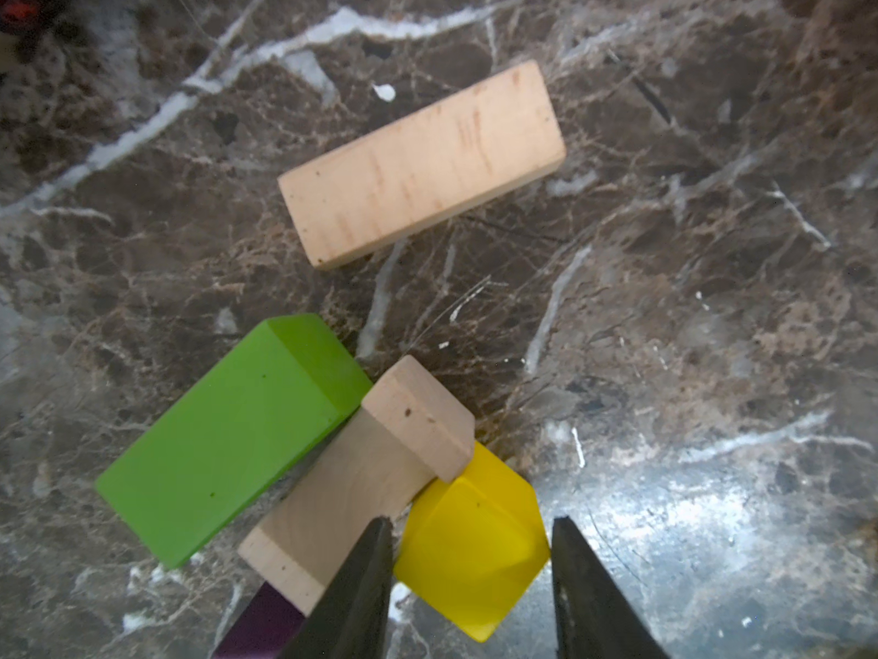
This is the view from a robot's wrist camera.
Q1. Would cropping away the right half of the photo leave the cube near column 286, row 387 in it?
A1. Yes.

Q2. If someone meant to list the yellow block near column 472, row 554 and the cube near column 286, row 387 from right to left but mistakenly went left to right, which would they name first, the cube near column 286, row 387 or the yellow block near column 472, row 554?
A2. The cube.

